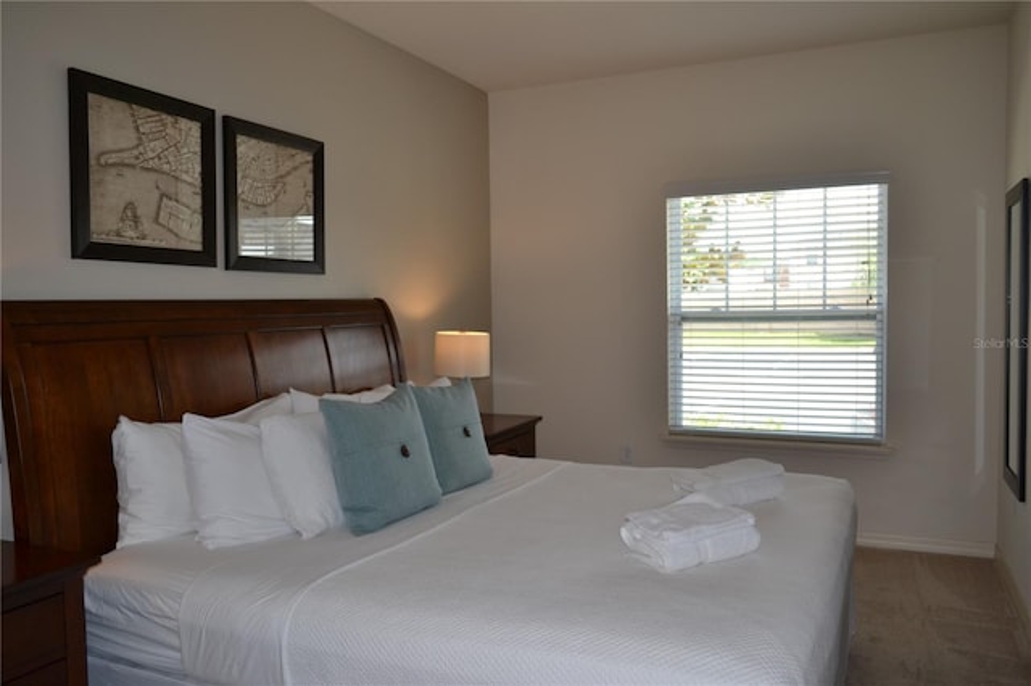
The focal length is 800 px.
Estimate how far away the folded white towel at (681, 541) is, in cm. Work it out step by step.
Edge pixels: (626, 547), (755, 518)
Real size: about 37.4 cm
Size in the image = sqrt((755 - 626)^2 + (547 - 518)^2) = 132 px
Distance from the camera = focal length * real size / size in the image = 800 * 37.4 / 132 = 226.7 cm
